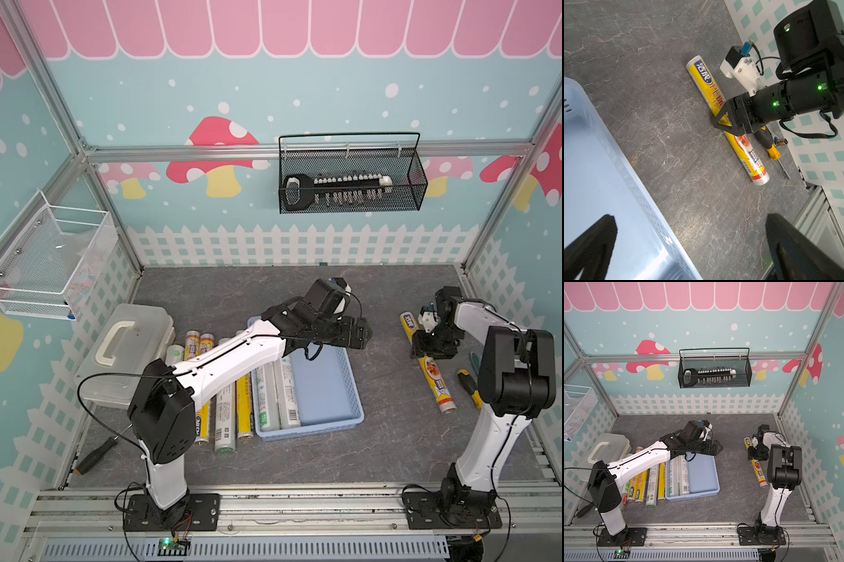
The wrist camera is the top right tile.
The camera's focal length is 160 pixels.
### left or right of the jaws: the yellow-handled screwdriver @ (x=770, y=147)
right

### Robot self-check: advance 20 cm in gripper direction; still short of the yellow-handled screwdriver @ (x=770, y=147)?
yes

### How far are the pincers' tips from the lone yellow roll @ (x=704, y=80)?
11.9 in

